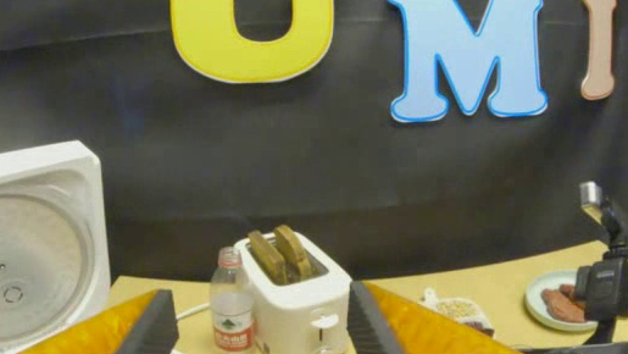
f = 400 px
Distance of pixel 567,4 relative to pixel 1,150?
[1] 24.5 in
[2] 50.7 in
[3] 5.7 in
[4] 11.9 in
2

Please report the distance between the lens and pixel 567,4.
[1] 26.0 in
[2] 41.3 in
1

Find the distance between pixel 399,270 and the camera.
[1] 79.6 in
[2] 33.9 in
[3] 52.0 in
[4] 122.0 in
2

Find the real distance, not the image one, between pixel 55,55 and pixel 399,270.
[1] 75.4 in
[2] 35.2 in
2

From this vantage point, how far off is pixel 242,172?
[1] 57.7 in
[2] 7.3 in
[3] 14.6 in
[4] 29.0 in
4

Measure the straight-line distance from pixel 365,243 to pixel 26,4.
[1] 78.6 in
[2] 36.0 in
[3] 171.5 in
2

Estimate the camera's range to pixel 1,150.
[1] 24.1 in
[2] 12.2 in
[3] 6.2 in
1

